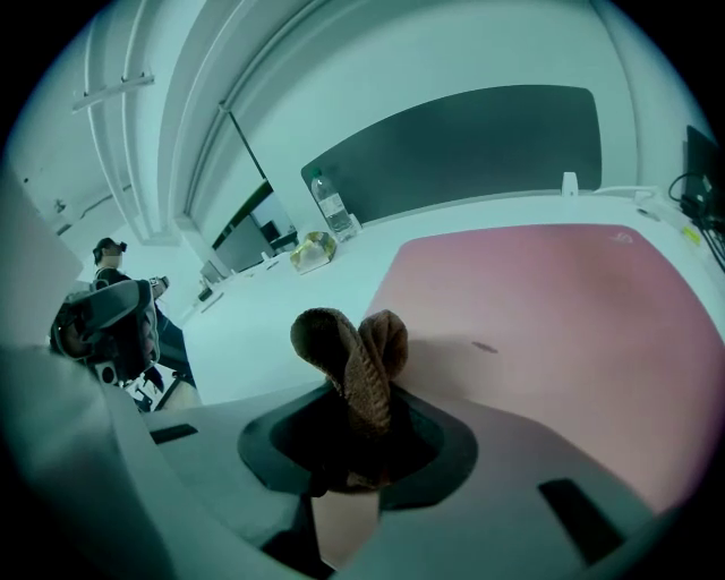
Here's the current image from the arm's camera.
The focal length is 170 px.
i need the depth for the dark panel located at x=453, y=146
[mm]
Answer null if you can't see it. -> 284
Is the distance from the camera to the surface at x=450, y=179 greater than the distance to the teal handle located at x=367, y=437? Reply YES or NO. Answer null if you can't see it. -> null
